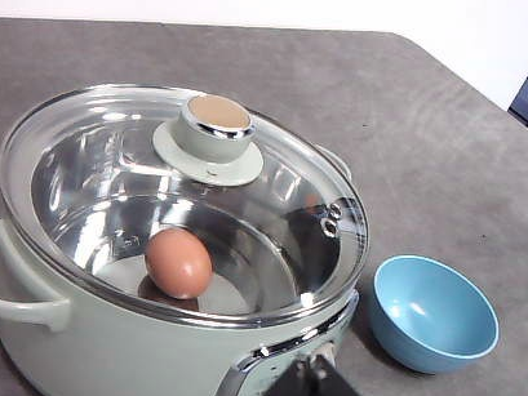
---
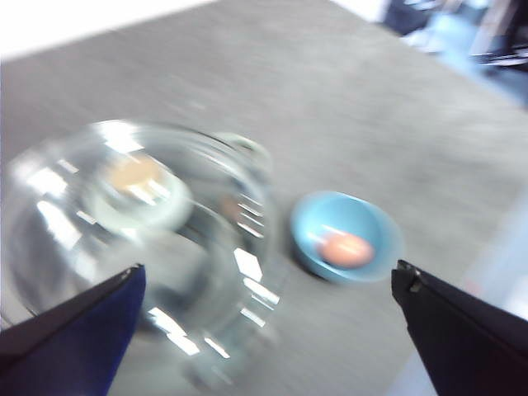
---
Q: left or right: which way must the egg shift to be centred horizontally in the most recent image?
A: left
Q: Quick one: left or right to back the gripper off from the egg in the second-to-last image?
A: right
